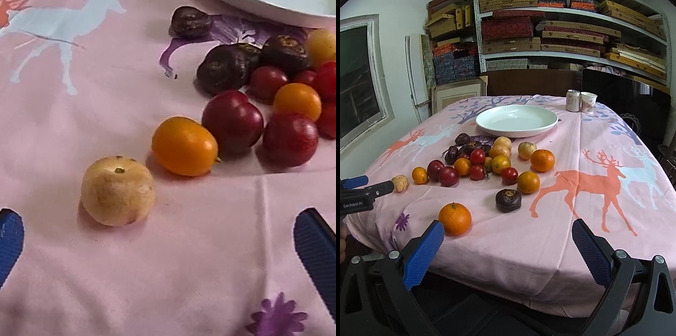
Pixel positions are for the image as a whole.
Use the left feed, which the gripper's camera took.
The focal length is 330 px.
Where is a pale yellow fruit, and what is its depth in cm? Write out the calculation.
Location: (117, 191)
Edges: (80, 191), (155, 191)
Span in pixels = 155 − 80 = 75 px
True span ≈ 3.9 cm
Distance from the camera = focal length × true span ÷ span in pixels = 330 × 3.9 ÷ 75 = 17.2 cm
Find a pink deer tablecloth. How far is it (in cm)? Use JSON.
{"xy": [66, 154], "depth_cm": 20.8}
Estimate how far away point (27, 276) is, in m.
0.146
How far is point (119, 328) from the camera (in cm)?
13.1
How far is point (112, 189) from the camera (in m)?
0.163
